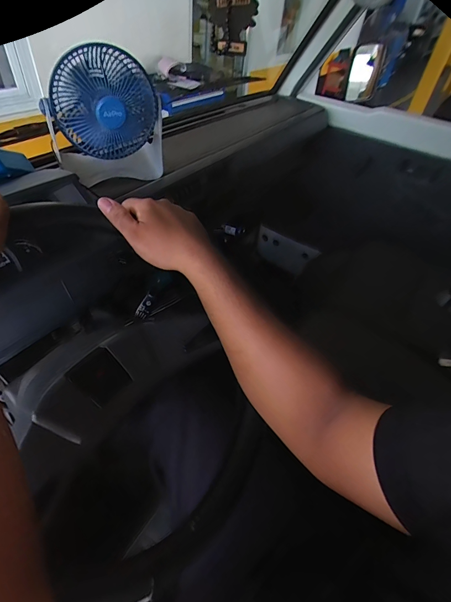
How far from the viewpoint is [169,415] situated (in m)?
0.576

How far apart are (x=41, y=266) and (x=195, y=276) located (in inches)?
13.02

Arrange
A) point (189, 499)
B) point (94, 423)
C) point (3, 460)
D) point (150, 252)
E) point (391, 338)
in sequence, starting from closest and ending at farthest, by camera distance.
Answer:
1. point (3, 460)
2. point (94, 423)
3. point (150, 252)
4. point (189, 499)
5. point (391, 338)

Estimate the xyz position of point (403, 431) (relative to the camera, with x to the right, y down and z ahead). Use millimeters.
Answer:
(144, 105, 268)

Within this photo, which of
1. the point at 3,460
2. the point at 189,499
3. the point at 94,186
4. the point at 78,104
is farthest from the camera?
the point at 94,186

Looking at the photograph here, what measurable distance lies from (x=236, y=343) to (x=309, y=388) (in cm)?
9.0

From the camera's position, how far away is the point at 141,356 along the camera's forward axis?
0.388 metres

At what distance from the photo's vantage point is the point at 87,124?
1.951ft

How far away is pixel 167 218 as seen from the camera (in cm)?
38.1

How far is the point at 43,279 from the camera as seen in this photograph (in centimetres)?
55.8

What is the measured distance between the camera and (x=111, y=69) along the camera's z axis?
0.568 metres

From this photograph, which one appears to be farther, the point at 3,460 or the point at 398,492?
the point at 398,492

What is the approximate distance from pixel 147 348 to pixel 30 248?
0.300 m

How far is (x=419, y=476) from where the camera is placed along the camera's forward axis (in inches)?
10.05

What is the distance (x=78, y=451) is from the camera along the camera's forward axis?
326 millimetres

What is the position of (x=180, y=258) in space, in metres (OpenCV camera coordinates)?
(-0.051, -0.048, 0.372)

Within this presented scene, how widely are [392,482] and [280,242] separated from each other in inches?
55.37

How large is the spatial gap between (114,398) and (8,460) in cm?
13.4

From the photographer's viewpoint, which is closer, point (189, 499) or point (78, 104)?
point (189, 499)

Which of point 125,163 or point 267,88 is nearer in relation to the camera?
point 125,163

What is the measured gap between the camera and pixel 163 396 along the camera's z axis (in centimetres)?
61.0

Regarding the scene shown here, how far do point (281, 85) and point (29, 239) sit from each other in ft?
3.289

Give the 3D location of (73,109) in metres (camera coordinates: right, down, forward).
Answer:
(-0.265, -0.333, 0.578)
